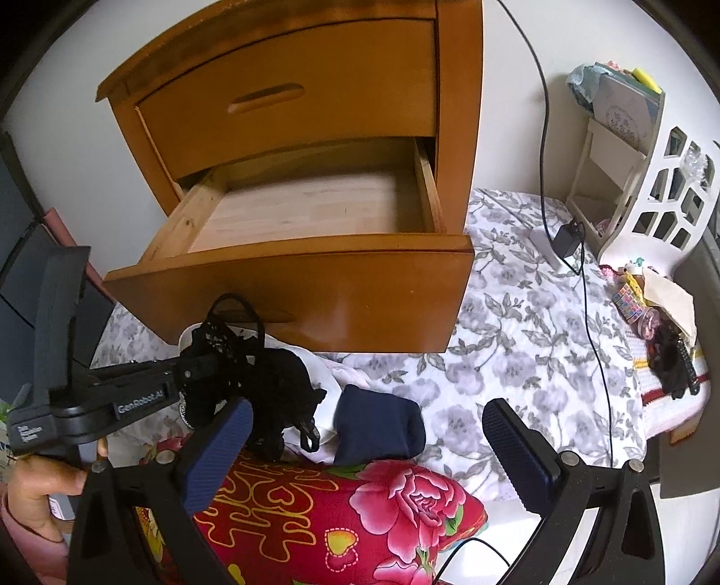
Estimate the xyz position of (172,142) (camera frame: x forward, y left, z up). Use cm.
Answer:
(25.4, 26.5, 24.1)

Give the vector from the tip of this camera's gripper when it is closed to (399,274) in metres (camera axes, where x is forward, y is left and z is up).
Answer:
(0.057, -0.023, 0.065)

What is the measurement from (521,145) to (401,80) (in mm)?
520

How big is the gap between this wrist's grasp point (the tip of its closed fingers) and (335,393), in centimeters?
17.4

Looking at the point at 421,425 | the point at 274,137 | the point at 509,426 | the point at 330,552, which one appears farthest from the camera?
the point at 421,425

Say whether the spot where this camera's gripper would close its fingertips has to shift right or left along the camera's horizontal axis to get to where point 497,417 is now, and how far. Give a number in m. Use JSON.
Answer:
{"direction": "right", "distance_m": 0.052}

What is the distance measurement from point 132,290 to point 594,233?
0.911 m

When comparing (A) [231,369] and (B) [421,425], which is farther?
(B) [421,425]

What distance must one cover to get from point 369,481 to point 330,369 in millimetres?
141

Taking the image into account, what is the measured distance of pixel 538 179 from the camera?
59.5 centimetres

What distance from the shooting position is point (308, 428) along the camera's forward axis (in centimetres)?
23.7

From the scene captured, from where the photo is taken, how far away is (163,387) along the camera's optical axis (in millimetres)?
121

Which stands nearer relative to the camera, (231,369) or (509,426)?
(509,426)

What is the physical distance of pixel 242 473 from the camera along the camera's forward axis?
198 mm

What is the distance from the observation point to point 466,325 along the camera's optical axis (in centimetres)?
43.1

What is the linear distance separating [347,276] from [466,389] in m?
0.279

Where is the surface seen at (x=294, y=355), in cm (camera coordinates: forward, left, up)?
(25.4, 6.7, -3.6)

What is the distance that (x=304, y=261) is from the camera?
181 millimetres

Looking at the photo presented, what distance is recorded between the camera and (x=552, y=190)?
0.612m

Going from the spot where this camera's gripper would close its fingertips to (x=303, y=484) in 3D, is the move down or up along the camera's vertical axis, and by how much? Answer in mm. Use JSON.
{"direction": "down", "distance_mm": 108}

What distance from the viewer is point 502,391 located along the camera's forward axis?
1.198 feet

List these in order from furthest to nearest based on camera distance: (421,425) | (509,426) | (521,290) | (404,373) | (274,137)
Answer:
1. (521,290)
2. (404,373)
3. (421,425)
4. (274,137)
5. (509,426)

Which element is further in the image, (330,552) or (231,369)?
(231,369)

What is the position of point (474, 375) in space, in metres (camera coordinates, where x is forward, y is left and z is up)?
(0.384, -0.163, -0.089)

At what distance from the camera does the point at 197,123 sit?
0.783 ft

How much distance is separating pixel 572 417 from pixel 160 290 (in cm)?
56.5

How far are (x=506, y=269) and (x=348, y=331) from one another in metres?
0.383
